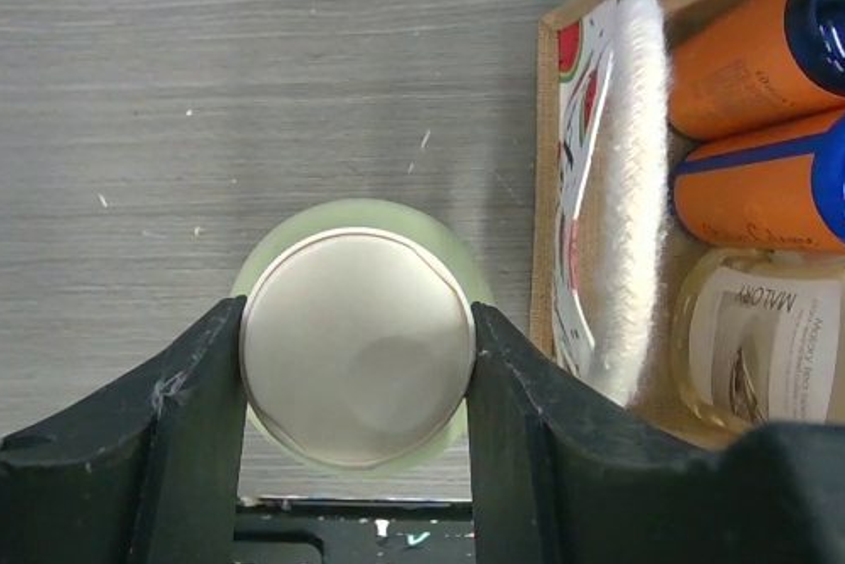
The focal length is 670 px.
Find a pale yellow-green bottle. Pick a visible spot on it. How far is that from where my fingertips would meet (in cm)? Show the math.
Where the fingertips would meet: at (353, 320), depth: about 14.9 cm
Pale yellow-green bottle: at (359, 385), depth: about 12.9 cm
Forward = object depth - fingertip depth = 12.9 - 14.9 = -2.0 cm
Right of the fingertips: about 0.2 cm
Down from the fingertips: about 1.0 cm
Distance = sqrt(forward^2 + right^2 + down^2) = sqrt((-2.0)^2 + 0.2^2 + 1.0^2) = 2.2 cm
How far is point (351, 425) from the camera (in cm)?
13.0
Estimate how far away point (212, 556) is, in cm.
10.7
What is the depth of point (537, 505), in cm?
7.7
